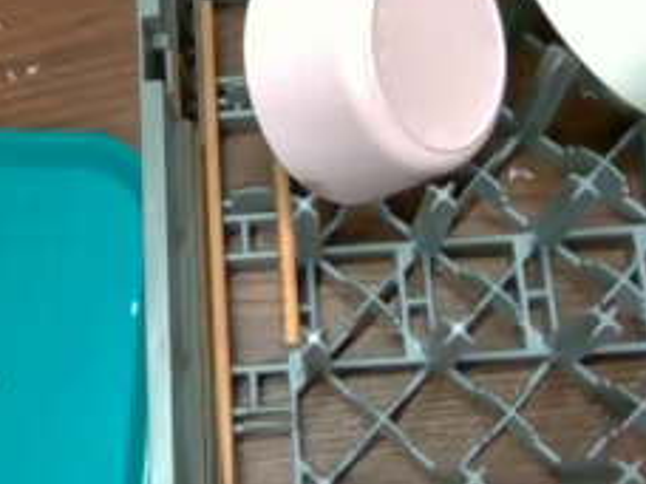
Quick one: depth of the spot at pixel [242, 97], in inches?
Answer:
17.5 in
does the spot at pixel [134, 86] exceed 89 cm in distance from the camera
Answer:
no
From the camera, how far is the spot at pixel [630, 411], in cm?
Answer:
40.9 cm
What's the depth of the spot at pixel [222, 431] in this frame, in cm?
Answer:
40.1 cm
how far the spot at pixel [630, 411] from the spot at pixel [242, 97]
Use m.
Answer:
0.222 m
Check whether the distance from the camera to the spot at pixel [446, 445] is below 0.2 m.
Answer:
no
